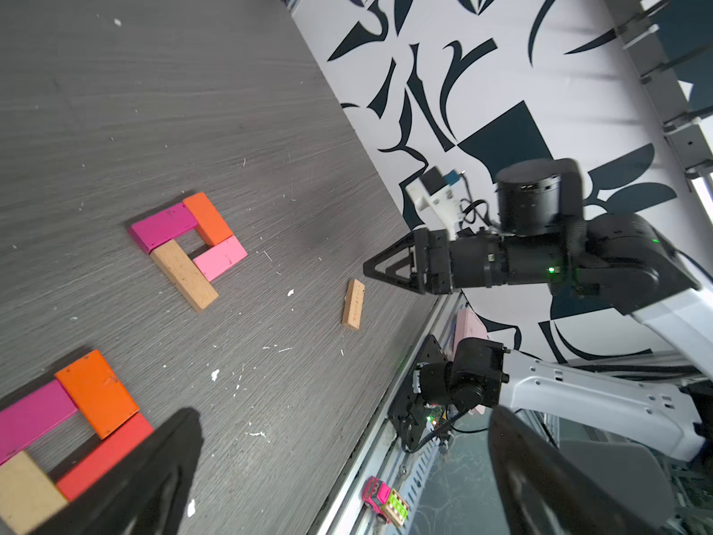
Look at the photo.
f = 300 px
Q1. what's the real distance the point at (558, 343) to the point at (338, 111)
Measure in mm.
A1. 711

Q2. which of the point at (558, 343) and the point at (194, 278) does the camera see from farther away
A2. point at (558, 343)

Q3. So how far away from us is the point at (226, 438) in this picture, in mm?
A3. 301

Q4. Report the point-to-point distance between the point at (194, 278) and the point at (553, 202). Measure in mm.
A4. 362

